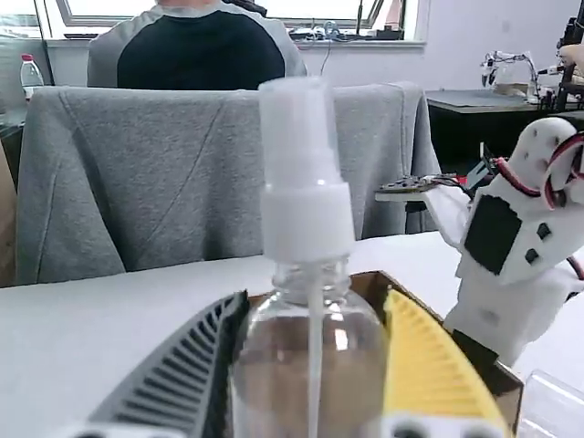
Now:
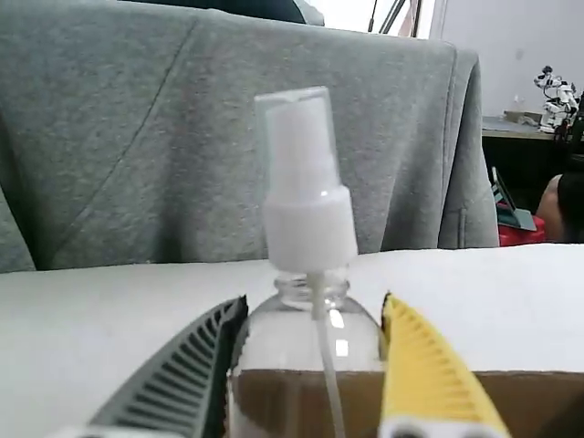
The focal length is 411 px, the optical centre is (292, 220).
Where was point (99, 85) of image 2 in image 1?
[163, 149]
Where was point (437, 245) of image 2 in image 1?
[405, 231]
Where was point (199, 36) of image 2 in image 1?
[225, 113]
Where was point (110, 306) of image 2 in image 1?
[185, 290]
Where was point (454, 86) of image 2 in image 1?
[405, 117]
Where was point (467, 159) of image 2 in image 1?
[421, 165]
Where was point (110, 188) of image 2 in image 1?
[173, 213]
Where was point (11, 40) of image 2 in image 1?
[105, 126]
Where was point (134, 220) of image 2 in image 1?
[189, 233]
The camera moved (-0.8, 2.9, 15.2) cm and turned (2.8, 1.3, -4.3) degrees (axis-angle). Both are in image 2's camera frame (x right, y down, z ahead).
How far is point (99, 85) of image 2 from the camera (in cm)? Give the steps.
Same point in image 1: (163, 149)
Lens distortion: small
Without the rotation = (163, 149) rotated by (-2.8, -1.3, 4.3) degrees = (159, 159)
Disparity in y = 159 - 85 = 74 px
Pixels from centre = 159 - 220 = -61 px
Depth = (focal length × move down - pixels from centre × move ahead) / disparity = (411 × 2.9 - (-61) × 15.2) / 74 = (1191.9 - (-927.2)) / 74 = 2119.1 / 74 = 28.6 cm
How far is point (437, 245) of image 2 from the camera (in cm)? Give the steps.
Same point in image 1: (405, 231)
Lens distortion: small
Without the rotation = (405, 231) rotated by (-2.8, -1.3, 4.3) degrees = (393, 259)
Disparity in x = 393 - 437 = -44 px
Pixels from centre = 393 - 292 = 101 px
Depth = (focal length × move right - pixels from centre × move ahead) / disparity = (411 × (-0.8) - 101 × 15.2) / (-44) = (-328.8 - 1535.2) / (-44) = -1864 / (-44) = 42.4 cm
